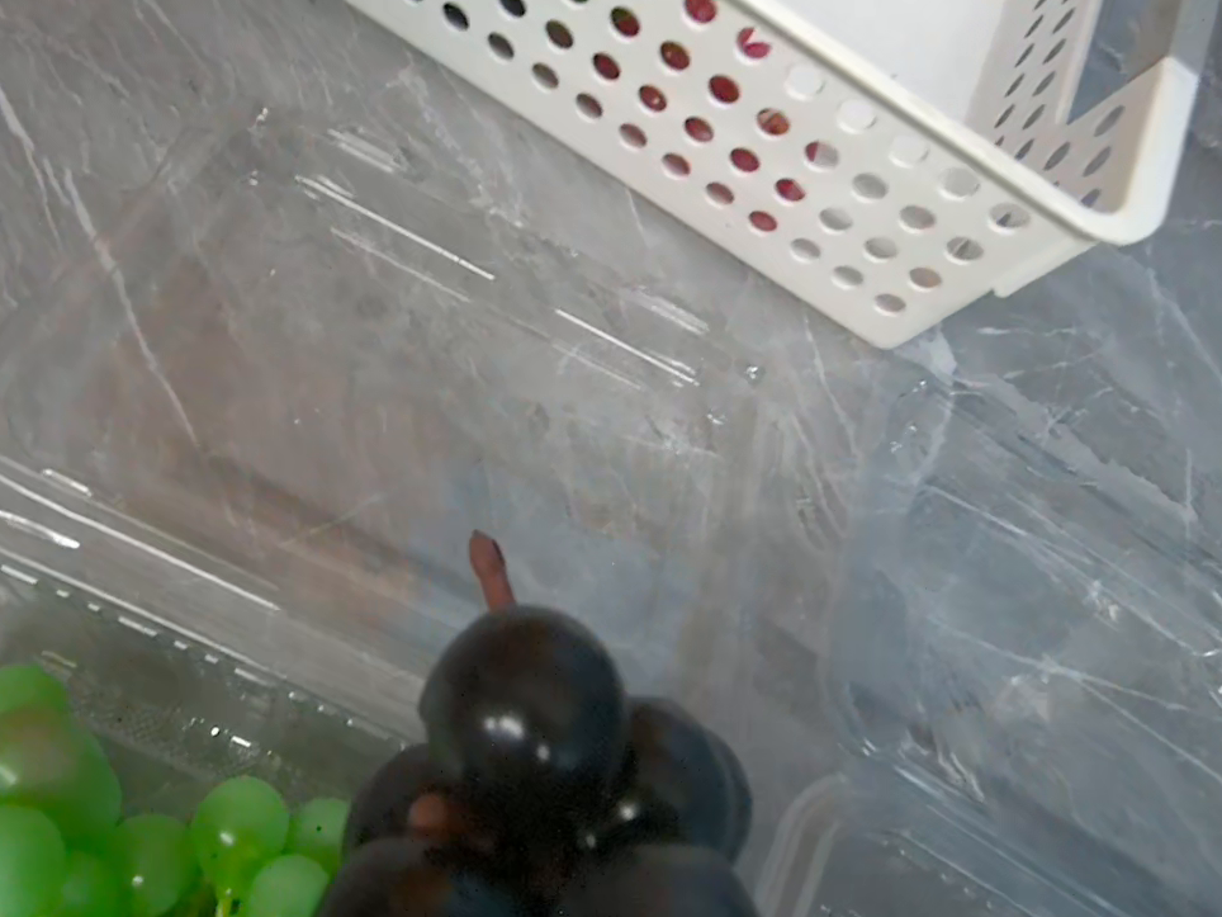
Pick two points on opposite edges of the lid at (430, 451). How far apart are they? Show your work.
Real span ≈ 19.2 cm
Opposite edges: (65, 279), (710, 584)
Span in the image = √((710 − 65)² + (584 − 279)²) = 713 px
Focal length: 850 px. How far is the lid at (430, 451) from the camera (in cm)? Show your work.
Distance = focal length × real span ÷ span in the image = 850 × 19.2 ÷ 713 = 22.9 cm
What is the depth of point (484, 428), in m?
0.243
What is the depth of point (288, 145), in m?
0.251
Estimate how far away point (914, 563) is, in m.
0.265
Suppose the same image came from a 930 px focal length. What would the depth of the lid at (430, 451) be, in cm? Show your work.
Distance = focal length × real span ÷ span in the image = 930 × 19.2 ÷ 713 = 25.0 cm
